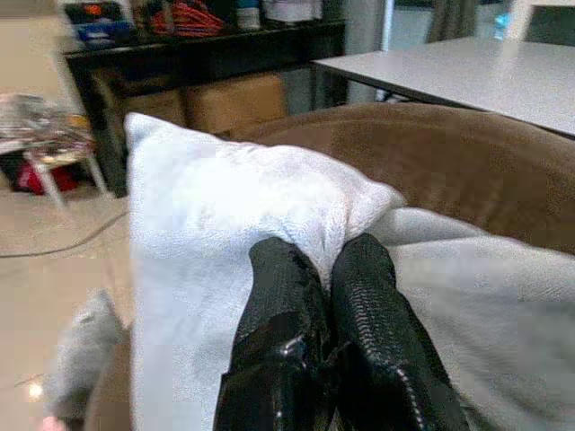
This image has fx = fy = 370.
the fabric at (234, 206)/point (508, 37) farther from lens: Point (508, 37)
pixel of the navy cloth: Can't see any navy cloth
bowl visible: No
